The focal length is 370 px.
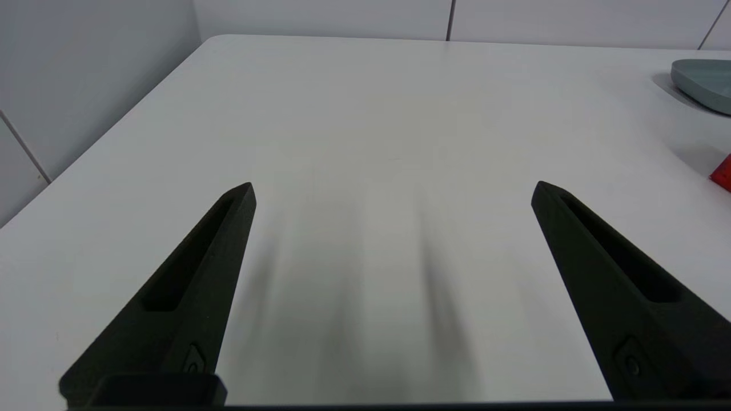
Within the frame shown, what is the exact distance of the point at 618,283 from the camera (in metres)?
0.082

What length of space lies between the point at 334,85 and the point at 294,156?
0.157 metres

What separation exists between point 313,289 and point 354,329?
0.121ft

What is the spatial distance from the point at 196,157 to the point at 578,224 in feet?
1.009

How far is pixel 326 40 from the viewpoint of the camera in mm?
566

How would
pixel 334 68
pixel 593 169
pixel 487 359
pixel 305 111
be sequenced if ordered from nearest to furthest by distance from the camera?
pixel 487 359, pixel 593 169, pixel 305 111, pixel 334 68

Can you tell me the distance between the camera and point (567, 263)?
10.4 centimetres

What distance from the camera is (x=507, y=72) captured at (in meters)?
0.488

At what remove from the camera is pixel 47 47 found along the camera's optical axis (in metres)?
0.300

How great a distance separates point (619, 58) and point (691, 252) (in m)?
0.416

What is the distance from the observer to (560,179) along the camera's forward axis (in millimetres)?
310

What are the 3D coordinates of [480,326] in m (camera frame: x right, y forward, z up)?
(0.060, 0.204, -0.064)

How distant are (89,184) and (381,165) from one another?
235 millimetres

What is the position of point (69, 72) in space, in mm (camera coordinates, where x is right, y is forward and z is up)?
(-267, 323, 123)

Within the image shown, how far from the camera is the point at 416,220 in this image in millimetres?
268

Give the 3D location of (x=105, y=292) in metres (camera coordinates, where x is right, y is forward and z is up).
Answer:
(-0.156, 0.214, -0.048)

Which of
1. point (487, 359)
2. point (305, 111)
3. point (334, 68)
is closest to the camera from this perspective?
point (487, 359)

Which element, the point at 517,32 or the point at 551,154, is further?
the point at 517,32

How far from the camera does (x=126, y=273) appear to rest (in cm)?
22.5

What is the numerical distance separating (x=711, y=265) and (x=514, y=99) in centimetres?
25.3

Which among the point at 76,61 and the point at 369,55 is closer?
the point at 76,61

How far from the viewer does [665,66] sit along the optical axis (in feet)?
1.716

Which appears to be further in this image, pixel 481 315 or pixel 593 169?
pixel 593 169
